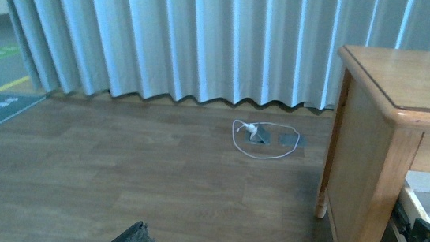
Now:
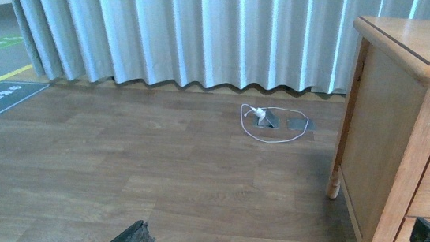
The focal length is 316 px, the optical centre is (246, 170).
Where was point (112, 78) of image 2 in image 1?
[108, 91]
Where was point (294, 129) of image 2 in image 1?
[285, 145]
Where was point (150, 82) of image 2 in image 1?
[145, 96]
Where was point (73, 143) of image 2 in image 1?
[67, 157]
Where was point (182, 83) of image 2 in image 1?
[177, 97]
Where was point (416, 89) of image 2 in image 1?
[386, 128]
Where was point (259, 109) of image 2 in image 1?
[251, 125]
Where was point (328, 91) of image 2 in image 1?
[320, 107]
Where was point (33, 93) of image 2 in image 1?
[29, 105]
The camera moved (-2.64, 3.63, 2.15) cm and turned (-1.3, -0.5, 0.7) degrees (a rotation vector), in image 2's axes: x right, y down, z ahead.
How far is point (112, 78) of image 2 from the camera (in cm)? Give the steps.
In image 1: (108, 91)
Lens distortion: small
Without the rotation = (108, 91) rotated by (1.3, 0.5, -0.7) degrees = (109, 85)
Shift in y = 85 − 78 = 7 px, too small to triangulate
Depth by eye ≈ 183.8 cm
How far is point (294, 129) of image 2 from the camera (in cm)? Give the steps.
In image 1: (285, 145)
Lens distortion: small
Without the rotation = (285, 145) rotated by (1.3, 0.5, -0.7) degrees = (288, 137)
Shift in y = 137 − 129 = 8 px, too small to triangulate
Depth by eye ≈ 141.7 cm
